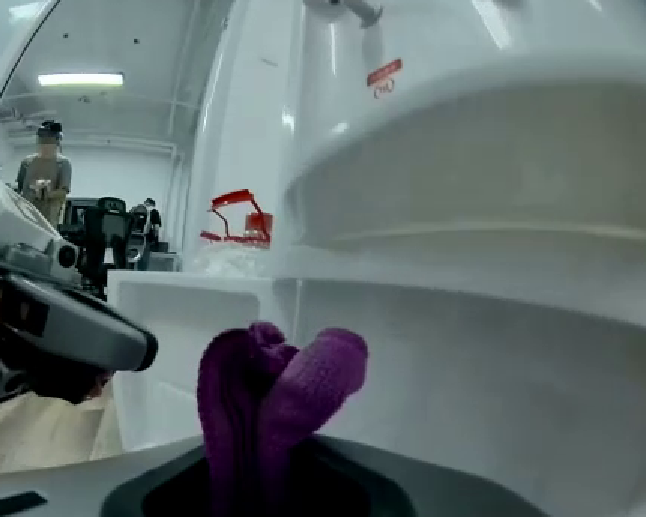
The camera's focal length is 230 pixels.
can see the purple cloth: Yes
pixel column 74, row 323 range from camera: 2.6in
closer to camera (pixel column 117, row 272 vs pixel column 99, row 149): Pixel column 117, row 272
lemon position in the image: Not in this picture
